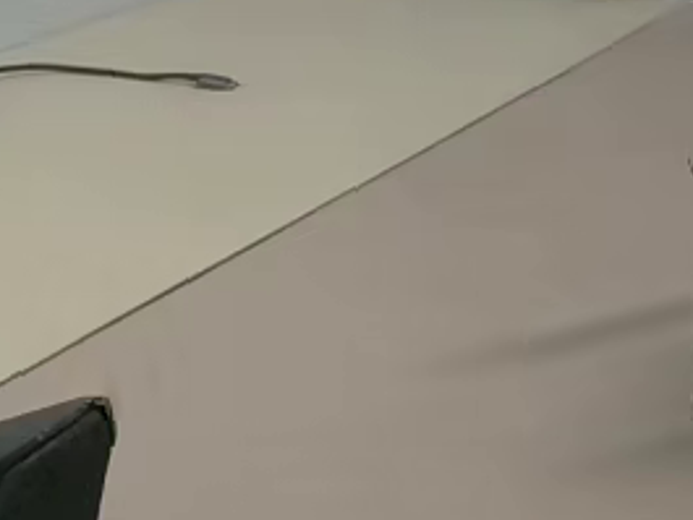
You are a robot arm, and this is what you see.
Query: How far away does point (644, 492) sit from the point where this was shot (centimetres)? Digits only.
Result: 28.7
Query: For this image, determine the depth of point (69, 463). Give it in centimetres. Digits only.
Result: 8.7
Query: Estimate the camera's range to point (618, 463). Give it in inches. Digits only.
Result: 11.8
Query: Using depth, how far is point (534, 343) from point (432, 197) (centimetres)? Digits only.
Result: 14.3
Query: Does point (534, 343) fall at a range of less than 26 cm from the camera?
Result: No.
